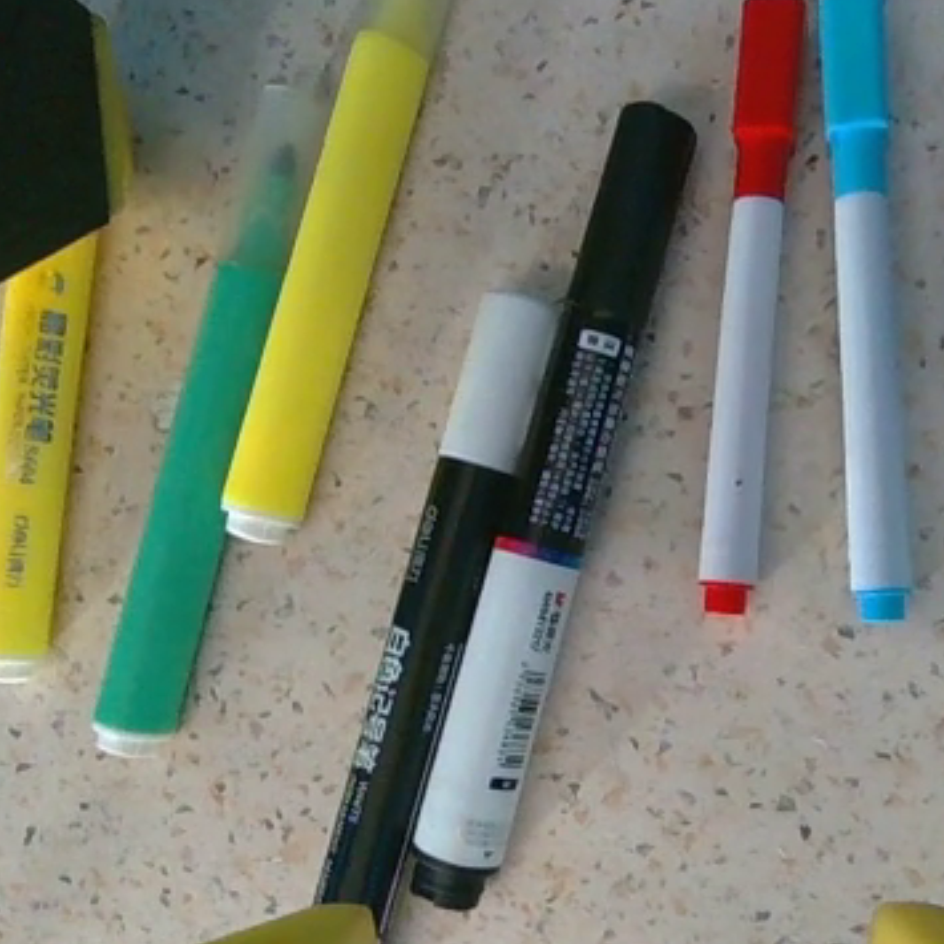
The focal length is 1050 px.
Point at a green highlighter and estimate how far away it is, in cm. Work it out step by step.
Position in the image: (190, 533)
Opposite edges: (131, 748), (289, 96)
Apparent span = √((289 - 131)² + (748 - 96)²) = 671 px
Physical span ≈ 13.5 cm
Distance from the camera = focal length · physical span / apparent span = 1050 · 13.5 / 671 = 21.1 cm
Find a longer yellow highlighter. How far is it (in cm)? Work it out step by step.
Position in the image: (336, 293)
Opposite edges: (303, 215), (380, 237)
Apparent span = √((380 - 303)² + (237 - 215)²) = 80 px
Physical span ≈ 1.5 cm
Distance from the camera = focal length · physical span / apparent span = 1050 · 1.5 / 80 = 19.7 cm
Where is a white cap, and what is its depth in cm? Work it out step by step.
Position in the image: (498, 368)
Opposite edges: (475, 463), (523, 297)
Apparent span = √((523 - 475)² + (463 - 297)²) = 173 px
Physical span ≈ 3.1 cm
Distance from the camera = focal length · physical span / apparent span = 1050 · 3.1 / 173 = 18.8 cm
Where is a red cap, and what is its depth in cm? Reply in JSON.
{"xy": [769, 54], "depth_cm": 17.8}
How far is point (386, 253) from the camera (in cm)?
20.6
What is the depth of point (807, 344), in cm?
18.5
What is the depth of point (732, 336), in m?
0.18
